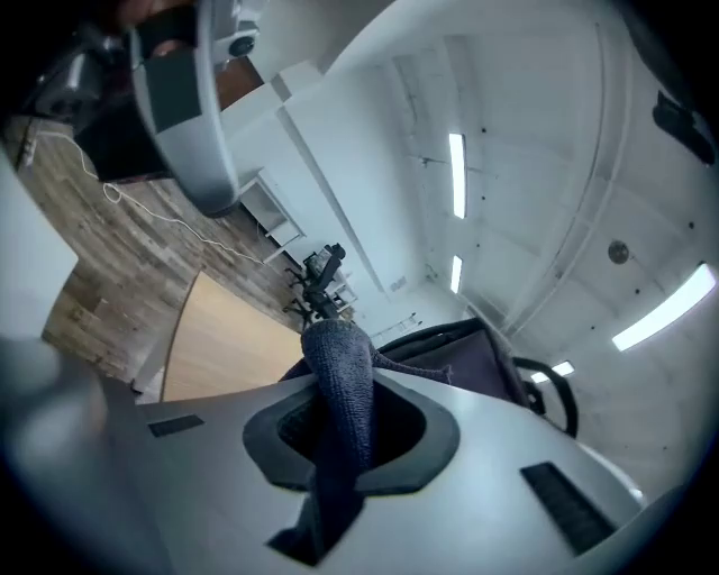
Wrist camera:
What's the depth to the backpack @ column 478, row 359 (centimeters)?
Roughly 13.1 cm from the viewpoint.
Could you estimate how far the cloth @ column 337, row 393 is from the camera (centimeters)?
Looks like 7.1 cm.
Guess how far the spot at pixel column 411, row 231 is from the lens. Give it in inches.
The camera is 158.1 in from the spot at pixel column 411, row 231.
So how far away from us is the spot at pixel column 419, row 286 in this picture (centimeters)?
Close to 553.0 cm.
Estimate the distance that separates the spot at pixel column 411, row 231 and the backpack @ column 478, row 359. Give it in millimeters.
I'd say 4323 mm.
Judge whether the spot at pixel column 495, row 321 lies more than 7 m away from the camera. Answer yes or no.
No.
